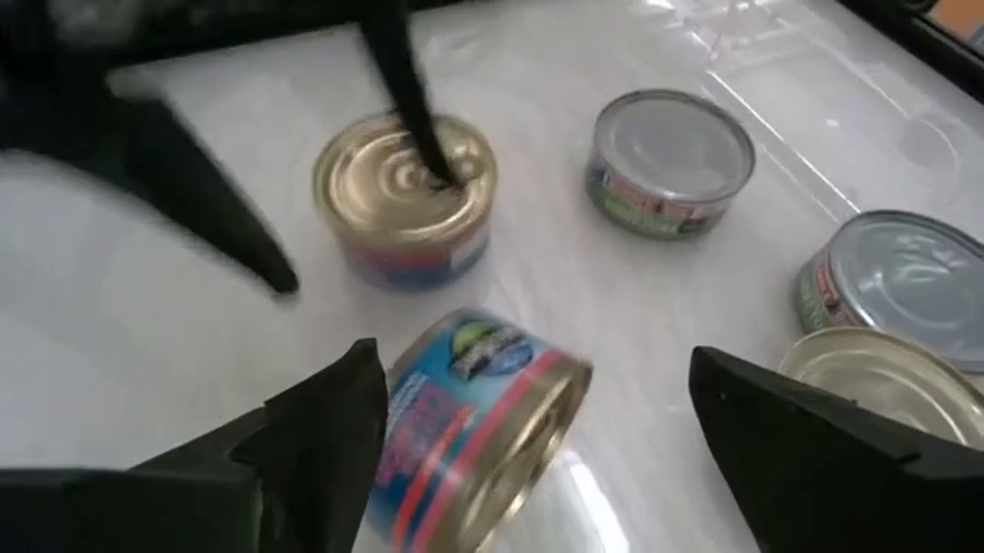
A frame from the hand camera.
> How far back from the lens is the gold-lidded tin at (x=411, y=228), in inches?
8.5 inches
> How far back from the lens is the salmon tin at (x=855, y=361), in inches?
7.2 inches
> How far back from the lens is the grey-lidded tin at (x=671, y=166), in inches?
9.9 inches
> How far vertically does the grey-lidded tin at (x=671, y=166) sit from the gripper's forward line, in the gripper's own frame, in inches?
0.8 inches up
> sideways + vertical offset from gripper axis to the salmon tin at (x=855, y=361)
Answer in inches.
4.8 inches to the right, then 1.5 inches down
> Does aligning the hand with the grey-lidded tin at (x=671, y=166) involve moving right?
yes
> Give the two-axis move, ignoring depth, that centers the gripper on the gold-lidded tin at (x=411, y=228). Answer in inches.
1.9 inches to the left, then 0.0 inches up
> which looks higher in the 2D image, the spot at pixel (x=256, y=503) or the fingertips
the fingertips
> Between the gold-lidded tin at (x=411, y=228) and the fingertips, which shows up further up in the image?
the gold-lidded tin at (x=411, y=228)
